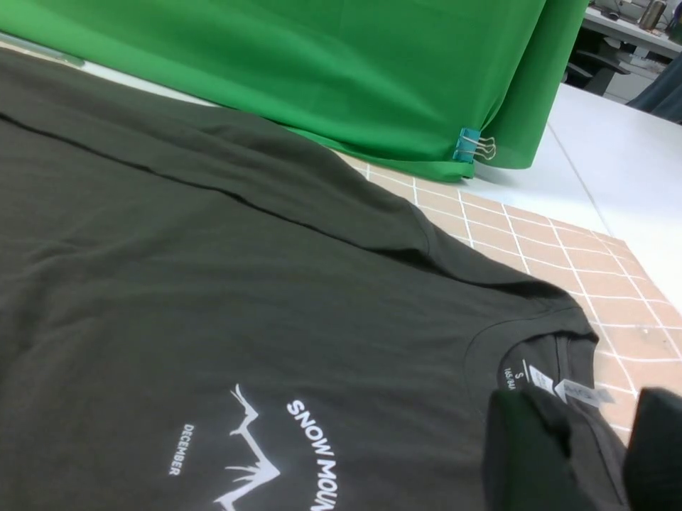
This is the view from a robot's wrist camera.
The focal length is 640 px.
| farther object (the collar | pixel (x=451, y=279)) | Pixel (x=451, y=279). |
